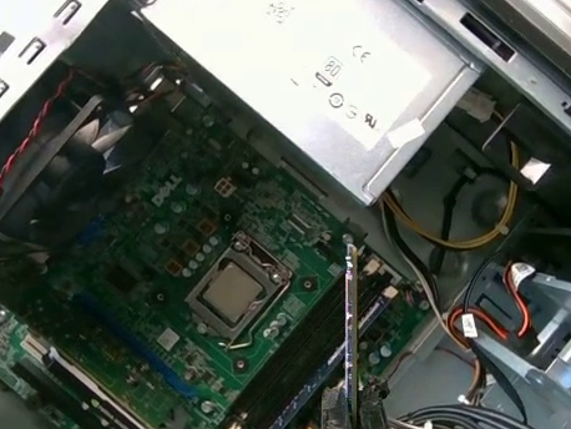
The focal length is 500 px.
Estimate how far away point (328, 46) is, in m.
0.22
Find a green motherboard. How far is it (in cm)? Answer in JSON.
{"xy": [186, 286], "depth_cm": 35.4}
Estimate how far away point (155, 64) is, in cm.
28.6
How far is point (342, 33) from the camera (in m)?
0.22
